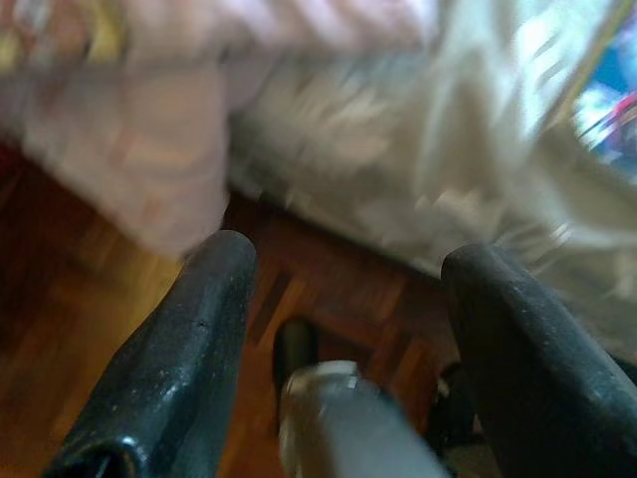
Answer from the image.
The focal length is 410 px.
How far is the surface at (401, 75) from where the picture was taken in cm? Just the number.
24.2
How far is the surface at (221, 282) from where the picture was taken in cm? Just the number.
7.5
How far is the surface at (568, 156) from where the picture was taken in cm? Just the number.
24.3
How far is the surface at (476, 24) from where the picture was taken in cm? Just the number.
24.2
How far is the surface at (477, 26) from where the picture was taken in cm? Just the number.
24.2
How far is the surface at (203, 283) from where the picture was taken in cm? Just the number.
7.4
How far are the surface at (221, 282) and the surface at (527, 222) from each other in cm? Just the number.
24.4
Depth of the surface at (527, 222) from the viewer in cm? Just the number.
26.3
